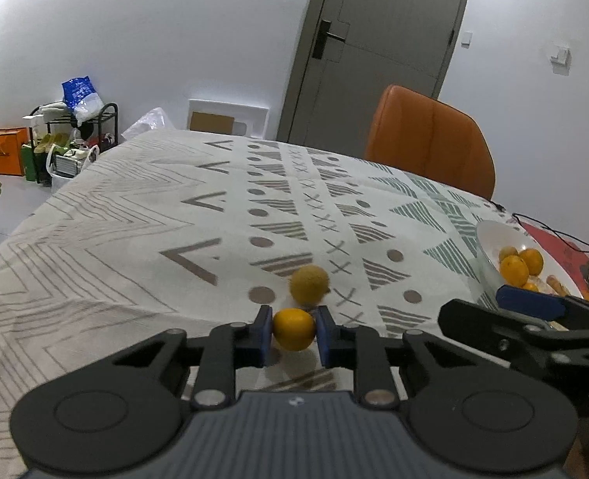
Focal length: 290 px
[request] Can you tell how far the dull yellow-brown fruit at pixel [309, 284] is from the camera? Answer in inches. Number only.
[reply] 7.3
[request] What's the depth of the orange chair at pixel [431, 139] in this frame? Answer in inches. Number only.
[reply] 29.2
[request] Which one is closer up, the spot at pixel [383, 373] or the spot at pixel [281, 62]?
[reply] spot at pixel [383, 373]
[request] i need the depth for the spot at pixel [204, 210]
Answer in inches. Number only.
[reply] 10.0
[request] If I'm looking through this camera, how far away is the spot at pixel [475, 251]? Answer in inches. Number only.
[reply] 12.4
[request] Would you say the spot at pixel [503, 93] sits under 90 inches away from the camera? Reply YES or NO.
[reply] YES.
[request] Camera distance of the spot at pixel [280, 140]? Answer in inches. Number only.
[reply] 64.1
